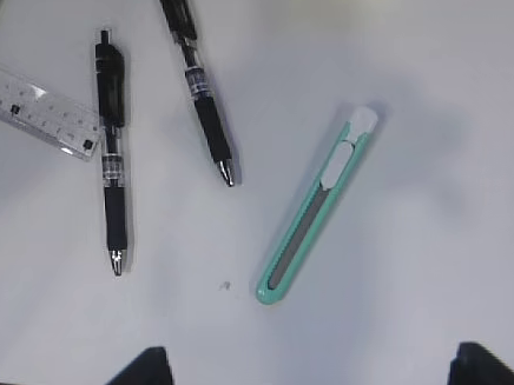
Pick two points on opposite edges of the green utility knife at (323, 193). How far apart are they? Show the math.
Actual size ≈ 12.8 cm
Opposite edges: (263, 303), (370, 109)
Size in the image = √((370 - 263)² + (303 - 109)²) = 222 px
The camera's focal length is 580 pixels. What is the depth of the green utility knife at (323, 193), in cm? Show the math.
Distance from the camera = focal length × actual size / size in the image = 580 × 12.8 / 222 = 33.4 cm
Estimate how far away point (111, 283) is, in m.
0.363
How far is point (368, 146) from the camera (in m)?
0.336
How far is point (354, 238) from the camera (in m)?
0.339
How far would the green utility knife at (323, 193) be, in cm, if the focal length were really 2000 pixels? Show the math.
Distance from the camera = focal length × actual size / size in the image = 2000 × 12.8 / 222 = 115.3 cm
